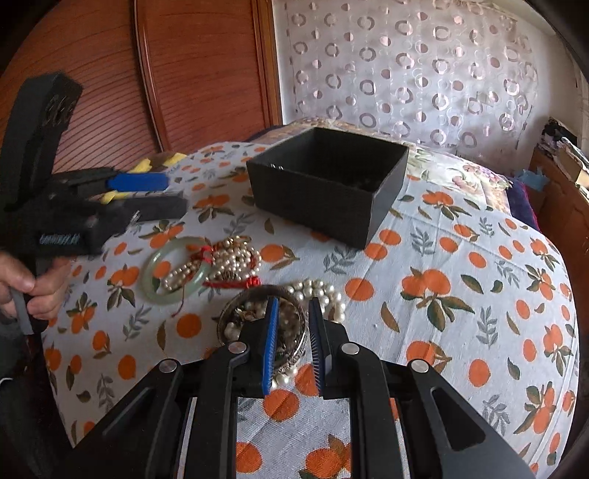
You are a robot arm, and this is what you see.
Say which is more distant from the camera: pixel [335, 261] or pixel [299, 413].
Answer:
pixel [335, 261]
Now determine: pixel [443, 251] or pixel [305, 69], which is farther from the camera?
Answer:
pixel [305, 69]
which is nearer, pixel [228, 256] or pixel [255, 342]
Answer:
pixel [255, 342]
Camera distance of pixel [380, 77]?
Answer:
55.4 in
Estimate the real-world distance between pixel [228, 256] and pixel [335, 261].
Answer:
3.4 in
